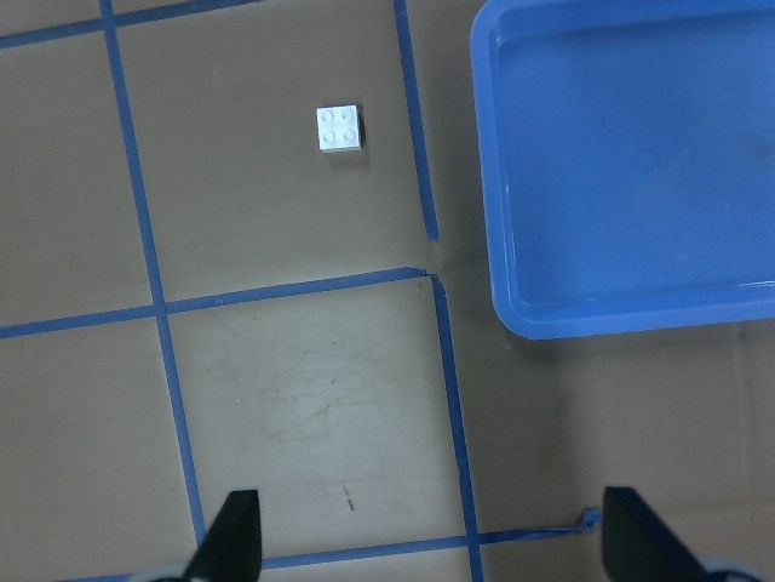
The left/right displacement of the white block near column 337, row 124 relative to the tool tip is 5.6 cm left.
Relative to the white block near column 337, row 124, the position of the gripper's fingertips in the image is lower.
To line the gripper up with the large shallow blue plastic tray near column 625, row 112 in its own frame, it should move 17.6 cm right and 17.1 cm up.
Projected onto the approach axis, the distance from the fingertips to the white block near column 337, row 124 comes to 31.1 cm.
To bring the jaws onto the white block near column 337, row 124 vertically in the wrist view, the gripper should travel 16.2 cm up.
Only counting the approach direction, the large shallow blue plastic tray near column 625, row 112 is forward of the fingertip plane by 30.8 cm.
